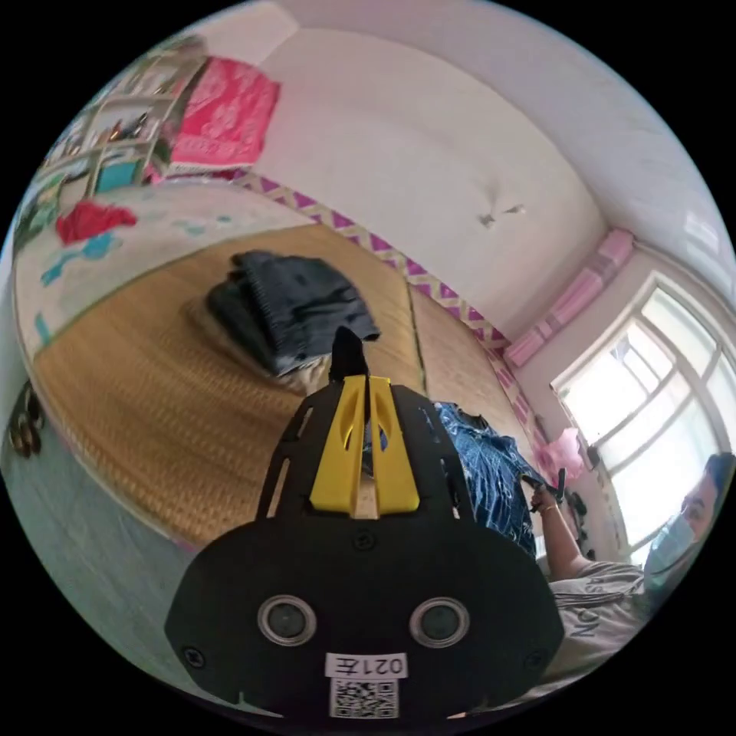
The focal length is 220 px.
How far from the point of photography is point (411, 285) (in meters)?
2.371

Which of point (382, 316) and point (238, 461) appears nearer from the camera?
point (238, 461)

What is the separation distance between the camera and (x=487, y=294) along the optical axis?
248.3 cm

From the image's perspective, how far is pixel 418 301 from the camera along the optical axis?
204.4 cm

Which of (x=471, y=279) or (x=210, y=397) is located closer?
(x=210, y=397)

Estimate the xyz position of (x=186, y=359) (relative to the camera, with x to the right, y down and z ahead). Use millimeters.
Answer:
(-442, -39, 406)

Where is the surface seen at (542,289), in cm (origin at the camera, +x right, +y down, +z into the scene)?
(238.0, -118.8, 227.9)

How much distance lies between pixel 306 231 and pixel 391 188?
1.063 m

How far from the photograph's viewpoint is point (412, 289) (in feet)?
7.430

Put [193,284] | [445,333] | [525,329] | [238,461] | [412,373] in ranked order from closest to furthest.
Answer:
[238,461]
[193,284]
[412,373]
[445,333]
[525,329]

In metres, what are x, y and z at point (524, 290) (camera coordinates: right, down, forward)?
(2.083, -1.144, 2.358)

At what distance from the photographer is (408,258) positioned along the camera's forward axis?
7.449 ft

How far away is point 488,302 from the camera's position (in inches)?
100.44

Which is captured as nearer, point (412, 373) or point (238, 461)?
point (238, 461)

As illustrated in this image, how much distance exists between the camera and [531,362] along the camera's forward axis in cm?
249.1

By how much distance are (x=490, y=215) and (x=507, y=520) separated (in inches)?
109.42

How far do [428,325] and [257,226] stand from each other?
4.904ft

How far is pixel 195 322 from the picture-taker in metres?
0.471

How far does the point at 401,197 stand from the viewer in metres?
1.814

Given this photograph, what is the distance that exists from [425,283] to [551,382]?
2033 mm

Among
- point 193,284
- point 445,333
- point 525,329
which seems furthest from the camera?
point 525,329

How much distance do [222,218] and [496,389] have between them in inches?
97.29

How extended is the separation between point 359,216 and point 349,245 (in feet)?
1.381
